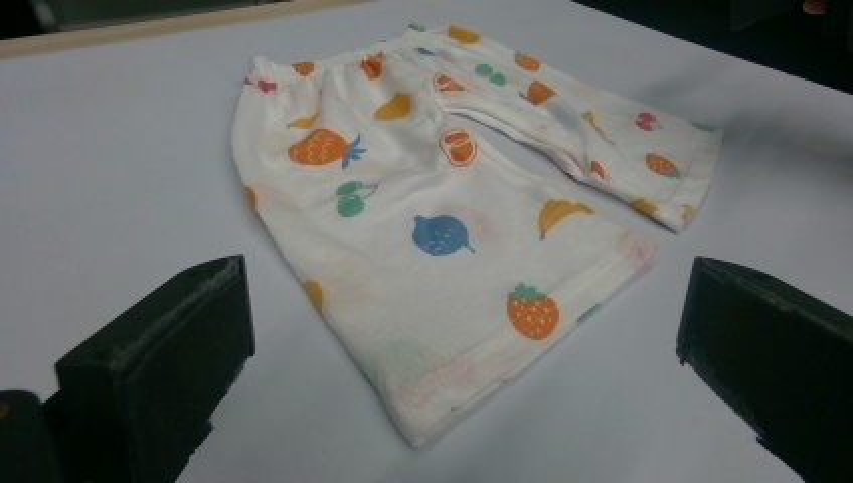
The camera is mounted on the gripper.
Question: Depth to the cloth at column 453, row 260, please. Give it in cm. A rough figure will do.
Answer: 21 centimetres

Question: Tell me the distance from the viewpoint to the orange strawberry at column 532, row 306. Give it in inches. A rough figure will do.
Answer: 8 inches

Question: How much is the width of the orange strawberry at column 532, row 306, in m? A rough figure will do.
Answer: 0.02 metres

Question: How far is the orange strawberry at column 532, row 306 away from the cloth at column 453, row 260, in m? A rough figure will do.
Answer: 0.04 metres

